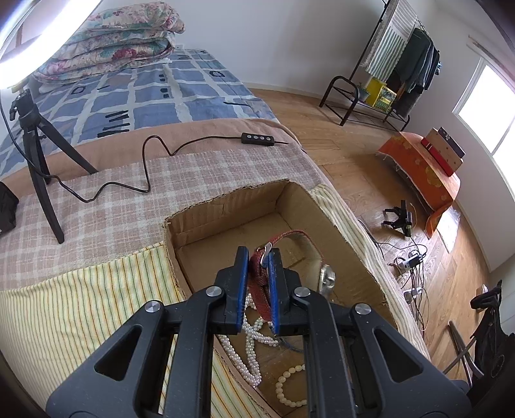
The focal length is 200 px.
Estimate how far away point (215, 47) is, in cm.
105.3
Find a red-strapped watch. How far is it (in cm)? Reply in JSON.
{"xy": [261, 277], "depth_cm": 11.2}
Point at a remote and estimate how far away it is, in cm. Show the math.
Pixel: (257, 138)
Edges: (240, 137), (275, 141)
Span in the image = sqrt((275 - 240)**2 + (141 - 137)**2) = 35 px
True span ~ 7.1 cm
Distance = focal length * true span / span in the image = 200 * 7.1 / 35 = 40.6 cm
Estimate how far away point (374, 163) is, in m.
1.250
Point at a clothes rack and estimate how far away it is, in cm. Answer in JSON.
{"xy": [396, 64], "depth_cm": 121.1}
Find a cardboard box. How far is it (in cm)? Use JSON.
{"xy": [351, 254], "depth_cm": 20.6}
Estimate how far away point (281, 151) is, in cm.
38.8
